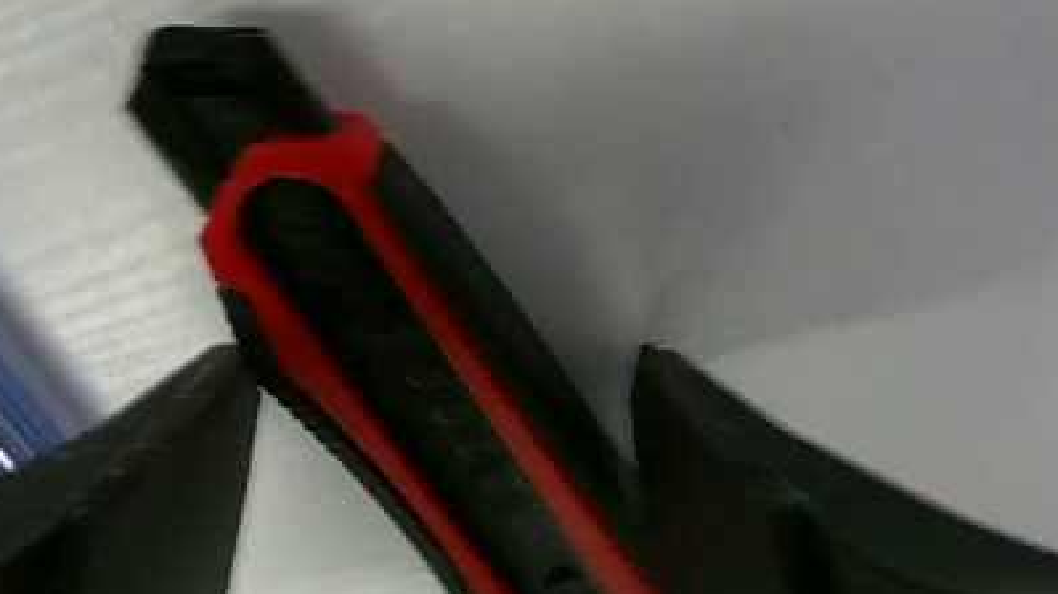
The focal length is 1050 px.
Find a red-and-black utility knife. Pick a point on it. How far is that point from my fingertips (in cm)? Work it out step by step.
Where the fingertips would meet: at (439, 370), depth ≈ 14.9 cm
Red-and-black utility knife: at (425, 441), depth ≈ 13.7 cm
Ahead = object depth - fingertip depth = 13.7 - 14.9 = -1.2 cm
Right of the fingertips ≈ -0.2 cm
Down from the fingertips ≈ 0.8 cm
Total distance = √(ahead² + right² + down²) = √((-1.2)² + (-0.2)² + 0.8²) = 1.5 cm
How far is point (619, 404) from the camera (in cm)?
15.5
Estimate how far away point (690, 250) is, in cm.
14.3
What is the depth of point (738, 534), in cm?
9.0
